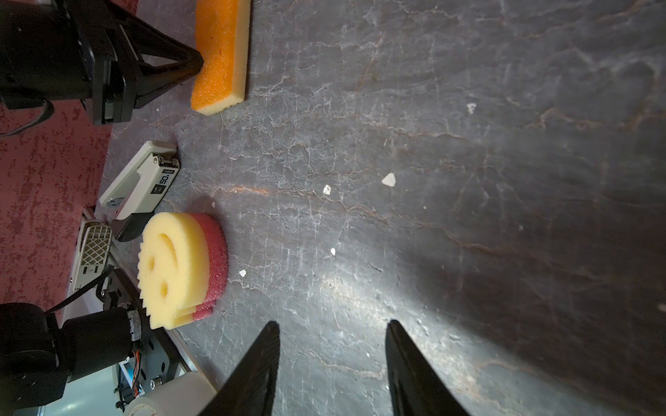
Q: Estimate how far from the lens the round smiley sponge seen at (184, 256) is. I need it in millimeters. Answer in JSON.
A: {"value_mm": 208}
Q: How big is the sideways gap from the hand to the round smiley sponge seen at (184, 256), and which way, in millimeters? Answer in JSON. Count left as positive.
A: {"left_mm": 130}
Q: Lining up with the yellow sponge seen at (223, 16) — what's the left/right and up/down move for the gripper, in millimeters? Answer in JSON. Positive means left and up.
A: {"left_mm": 106, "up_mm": 140}
Q: Give me the depth of the yellow sponge seen at (223, 16). I need it in millimeters. Answer in JSON.
A: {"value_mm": 230}
